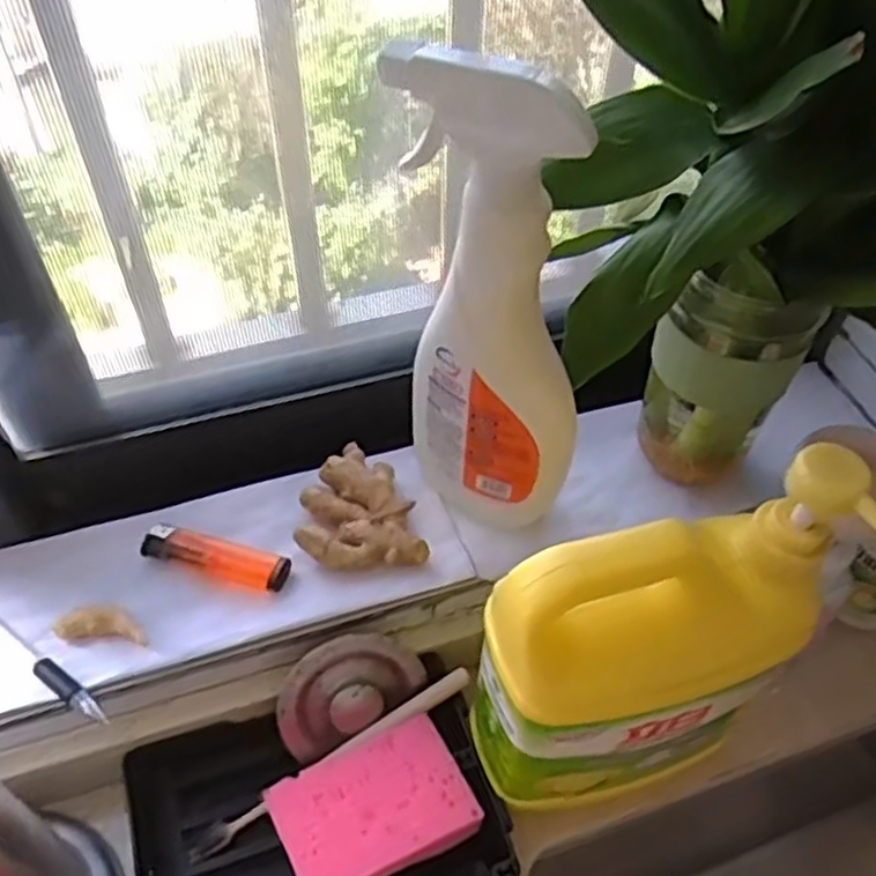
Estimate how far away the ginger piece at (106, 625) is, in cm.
43.8
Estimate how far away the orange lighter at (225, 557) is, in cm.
47.0
